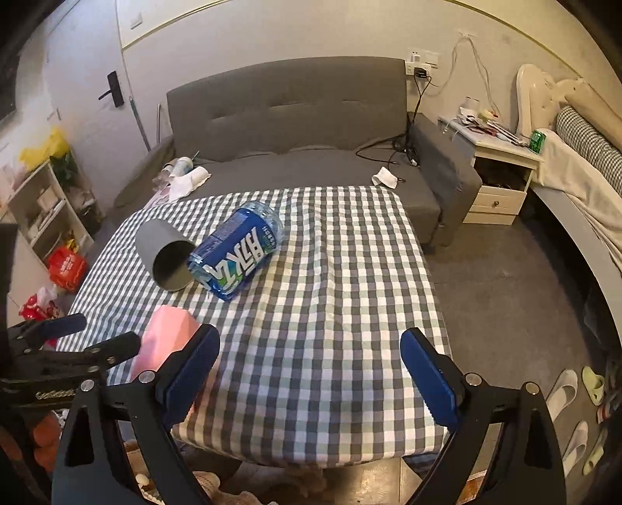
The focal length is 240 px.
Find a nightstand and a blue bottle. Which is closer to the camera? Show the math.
Nightstand: pixel (506, 167), depth ≈ 87.2 cm
Blue bottle: pixel (228, 258), depth ≈ 23.0 cm
Compare the depths: 23.0 < 87.2
Closer: blue bottle
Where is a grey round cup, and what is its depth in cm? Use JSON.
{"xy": [163, 248], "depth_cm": 23.4}
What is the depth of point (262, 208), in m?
0.270
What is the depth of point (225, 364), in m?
0.209
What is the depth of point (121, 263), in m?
0.329
